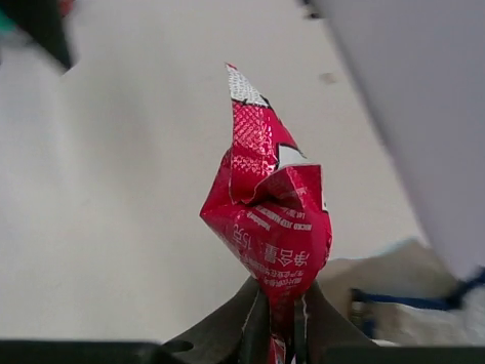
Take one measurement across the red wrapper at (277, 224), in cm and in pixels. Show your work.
True size ≈ 3.1 cm
Edge pixels: (225, 244), (324, 207)
Apparent size = √((324 − 225)² + (244 − 207)²) = 106 px
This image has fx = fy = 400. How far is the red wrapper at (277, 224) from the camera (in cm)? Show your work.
Depth = focal length × true size / apparent size = 400 × 3.1 / 106 = 11.7 cm
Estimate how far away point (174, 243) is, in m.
0.53
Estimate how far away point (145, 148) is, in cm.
57.4
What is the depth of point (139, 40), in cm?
64.7
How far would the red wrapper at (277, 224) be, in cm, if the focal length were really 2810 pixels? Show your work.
Depth = focal length × true size / apparent size = 2810 × 3.1 / 106 = 82.2 cm
